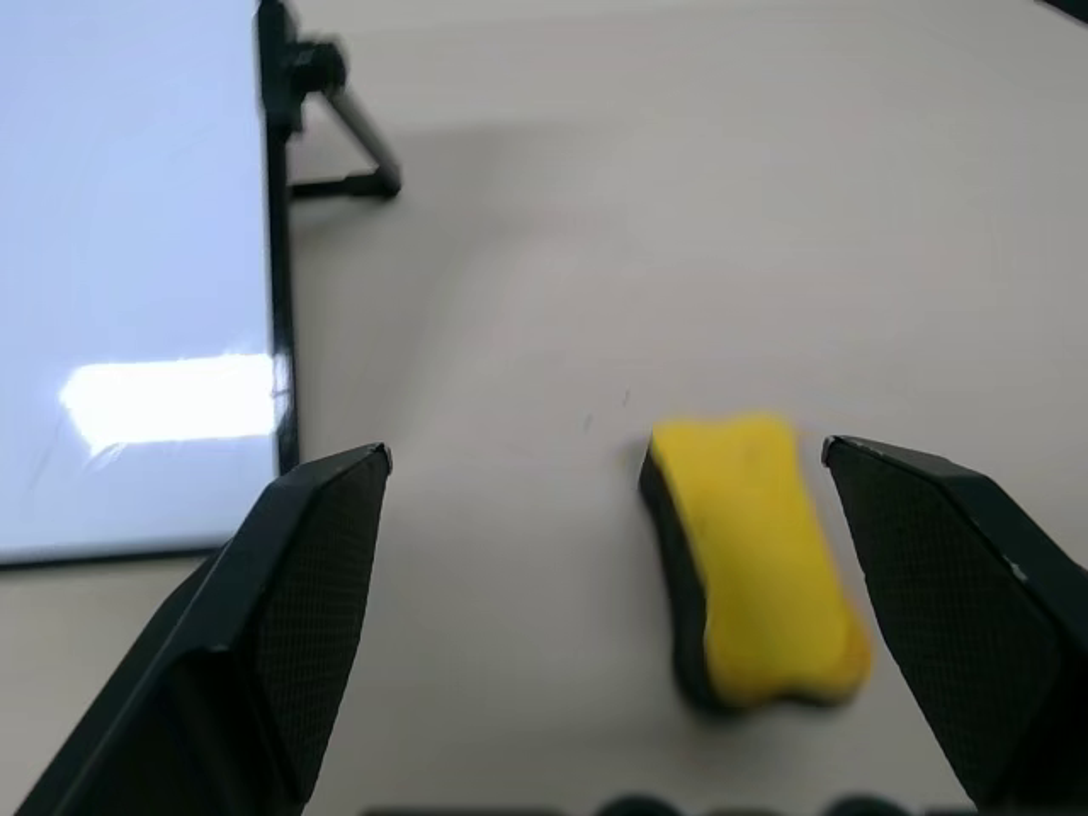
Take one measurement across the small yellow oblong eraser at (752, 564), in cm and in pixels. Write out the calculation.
Real span: about 6.9 cm
Endpoints: (725, 419), (778, 699)
Span in the image = sqrt((778 - 725)^2 + (699 - 419)^2) = 285 px
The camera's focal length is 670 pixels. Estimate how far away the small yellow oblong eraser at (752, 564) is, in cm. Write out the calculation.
Depth = focal length * real span / span in the image = 670 * 6.9 / 285 = 16.2 cm
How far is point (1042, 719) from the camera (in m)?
0.06
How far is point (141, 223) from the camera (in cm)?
17.5
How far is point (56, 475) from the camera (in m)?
0.16
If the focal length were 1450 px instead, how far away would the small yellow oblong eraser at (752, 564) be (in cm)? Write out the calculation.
Depth = focal length * real span / span in the image = 1450 * 6.9 / 285 = 35.1 cm
